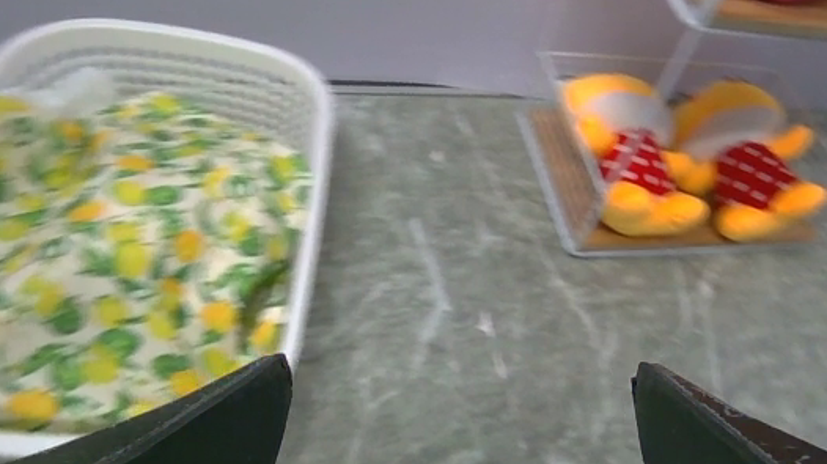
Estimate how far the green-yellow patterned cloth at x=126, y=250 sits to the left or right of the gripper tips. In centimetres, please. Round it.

22 left

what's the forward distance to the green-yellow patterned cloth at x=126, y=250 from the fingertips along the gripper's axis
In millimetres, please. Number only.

179

